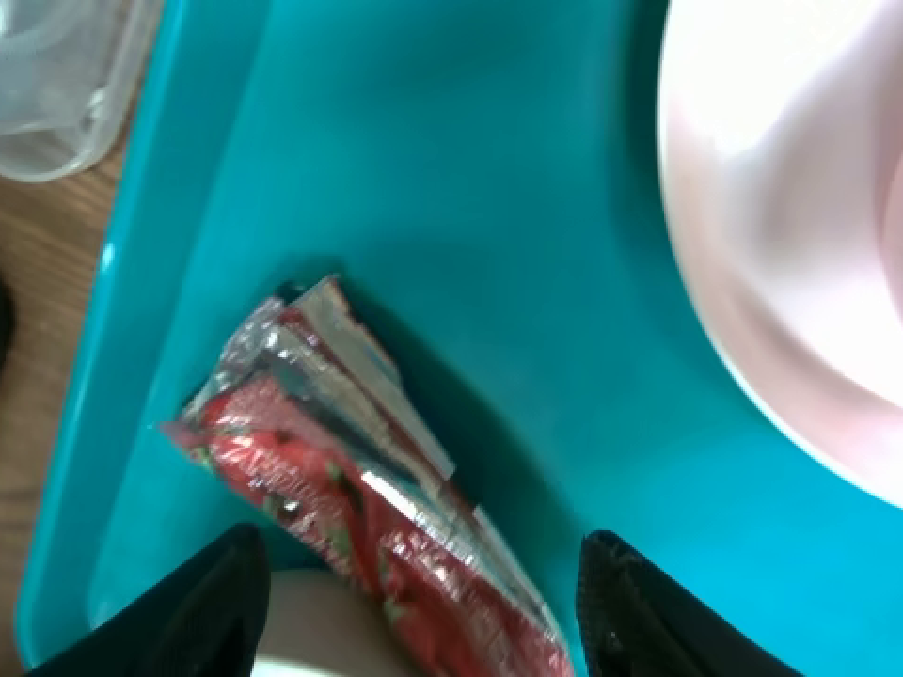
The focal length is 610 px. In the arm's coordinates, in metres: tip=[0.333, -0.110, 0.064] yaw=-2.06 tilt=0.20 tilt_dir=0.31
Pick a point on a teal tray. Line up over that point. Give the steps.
Teal tray: at (396, 141)
Spot straight below the gripper: (458, 392)
Offset right in the image ≈ -0.017 m
Offset up in the image ≈ 0.061 m
Image right, in the arm's axes = (cos(yaw), sin(yaw)) = (cos(-2.06), sin(-2.06)) = (-0.470, -0.883)
Image up, in the arm's axes = (-sin(yaw), cos(yaw)) = (0.883, -0.470)
Move = offset right × image right + offset up × image up = -0.017 × (-0.470, -0.883) + 0.061 × (0.883, -0.470) = (0.062, -0.014) m
New position = tip + move = (0.333, -0.110) + (0.062, -0.014) = (0.395, -0.124) m
Distance to move = √(0.062² + (-0.014)²) = 0.064 m
Lined up before moving (within 0.02 m)? 0.064 ≥ 0.02, so no
